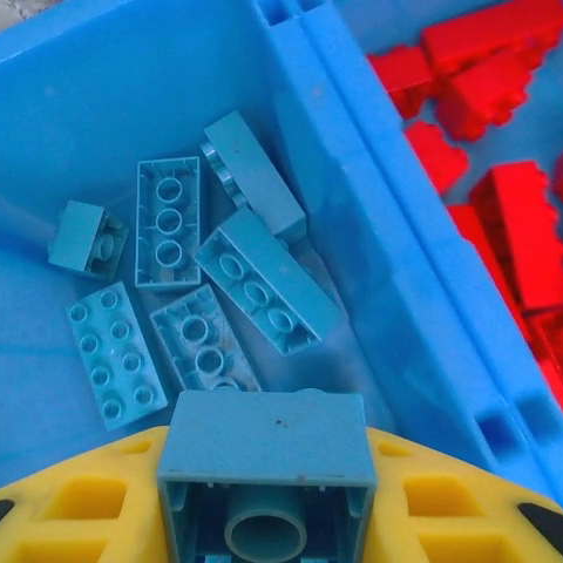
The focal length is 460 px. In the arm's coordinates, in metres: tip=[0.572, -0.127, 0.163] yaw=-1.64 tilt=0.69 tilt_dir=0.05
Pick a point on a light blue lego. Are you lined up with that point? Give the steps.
Light blue lego: pixel (266, 452)
Where the gripper would land if it went straight down: (272, 442)
Offset right in the picture: about 0.004 m
Offset up in the picture: about 0.004 m
Picture right, in the arm's axes = (cos(yaw), sin(yaw)) = (cos(-1.64), sin(-1.64)) = (-0.069, -0.998)
Picture up, in the arm's axes = (-sin(yaw), cos(yaw)) = (0.998, -0.069)
Move = offset right * picture right + offset up * picture up = 0.004 * (-0.069, -0.998) + 0.004 * (0.998, -0.069) = (0.004, -0.004) m
Target = tip + move = (0.572, -0.127) + (0.004, -0.004) = (0.576, -0.131) m
Length of the move = sqrt(0.004^2 + (-0.004)^2) = 0.006 m
Lined up (within 0.02 m)? 0.006 < 0.02, so yes
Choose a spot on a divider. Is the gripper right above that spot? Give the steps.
Divider: pixel (380, 235)
Where the gripper would land if it went straight down: (272, 442)
Offset right in the picture: about 0.029 m
Offset up in the picture: about 0.054 m
Picture right, in the arm's axes = (cos(yaw), sin(yaw)) = (cos(-1.64), sin(-1.64)) = (-0.069, -0.998)
Picture up, in the arm's axes = (-sin(yaw), cos(yaw)) = (0.998, -0.069)
Move = offset right * picture right + offset up * picture up = 0.029 * (-0.069, -0.998) + 0.054 * (0.998, -0.069) = (0.052, -0.033) m
Target = tip + move = (0.572, -0.127) + (0.052, -0.033) = (0.624, -0.160) m
Length of the move = sqrt(0.052^2 + (-0.033)^2) = 0.062 m
Lined up (within 0.02 m)? 0.062 >= 0.02, so no
